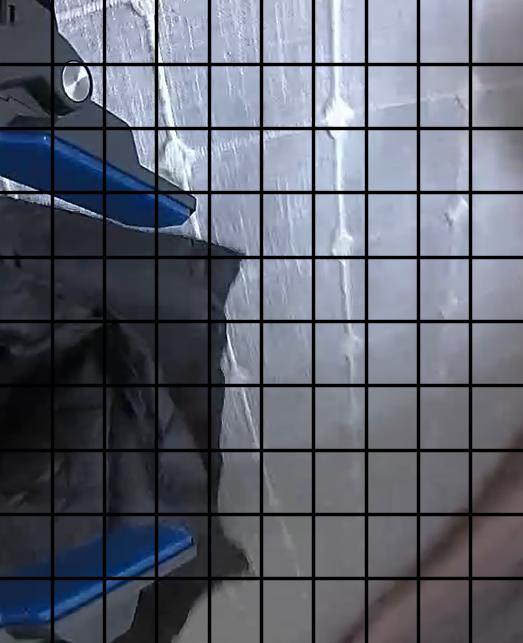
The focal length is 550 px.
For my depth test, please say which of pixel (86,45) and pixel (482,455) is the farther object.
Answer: pixel (482,455)
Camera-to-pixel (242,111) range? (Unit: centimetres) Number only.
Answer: 21.4
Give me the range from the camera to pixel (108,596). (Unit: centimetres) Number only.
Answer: 8.6
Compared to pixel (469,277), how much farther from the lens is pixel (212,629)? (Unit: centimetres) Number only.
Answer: 22.4
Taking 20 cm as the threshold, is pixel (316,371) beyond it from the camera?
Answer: yes
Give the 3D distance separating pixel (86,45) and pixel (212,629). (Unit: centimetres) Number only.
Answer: 57.6
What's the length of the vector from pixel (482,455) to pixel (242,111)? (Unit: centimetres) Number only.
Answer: 39.4
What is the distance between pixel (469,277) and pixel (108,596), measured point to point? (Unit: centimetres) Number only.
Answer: 29.4
